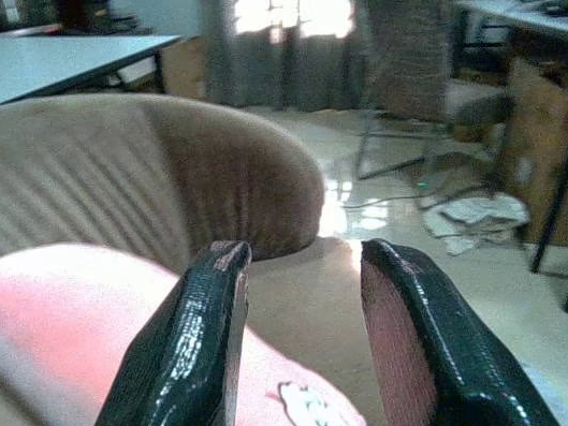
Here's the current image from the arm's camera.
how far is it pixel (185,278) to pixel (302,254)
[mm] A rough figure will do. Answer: 811 mm
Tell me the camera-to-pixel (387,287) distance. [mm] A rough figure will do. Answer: 83 mm
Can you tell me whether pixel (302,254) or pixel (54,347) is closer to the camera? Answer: pixel (54,347)
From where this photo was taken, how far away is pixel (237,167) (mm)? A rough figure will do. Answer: 806 mm
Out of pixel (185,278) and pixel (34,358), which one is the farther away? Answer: pixel (34,358)
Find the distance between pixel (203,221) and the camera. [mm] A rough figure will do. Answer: 785 mm
